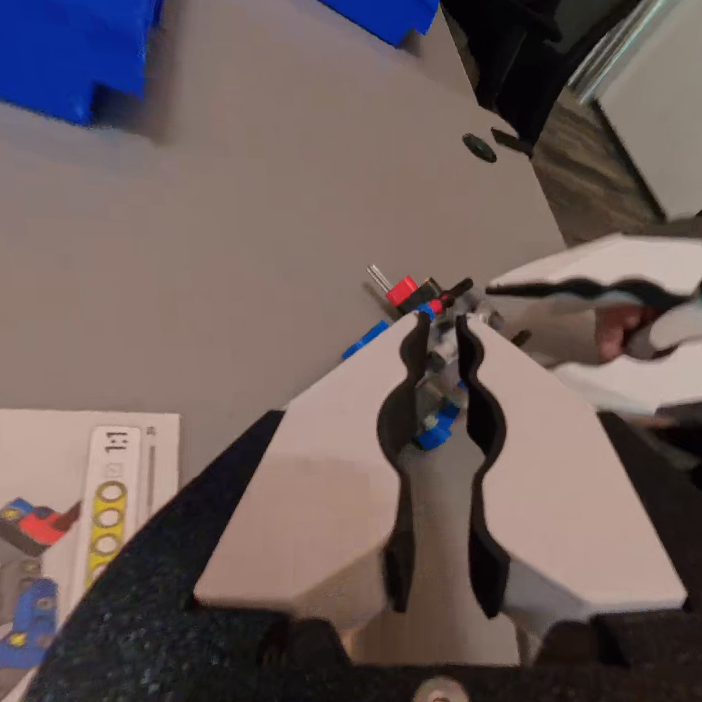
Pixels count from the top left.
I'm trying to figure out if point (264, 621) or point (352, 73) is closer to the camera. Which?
point (264, 621)
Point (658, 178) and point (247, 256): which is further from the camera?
point (658, 178)
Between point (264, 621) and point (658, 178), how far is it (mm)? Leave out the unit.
3636
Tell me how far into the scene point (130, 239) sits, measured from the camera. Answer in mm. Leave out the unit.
223
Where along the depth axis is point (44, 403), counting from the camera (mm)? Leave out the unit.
176
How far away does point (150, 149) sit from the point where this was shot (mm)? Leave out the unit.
257
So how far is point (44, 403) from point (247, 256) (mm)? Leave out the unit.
102
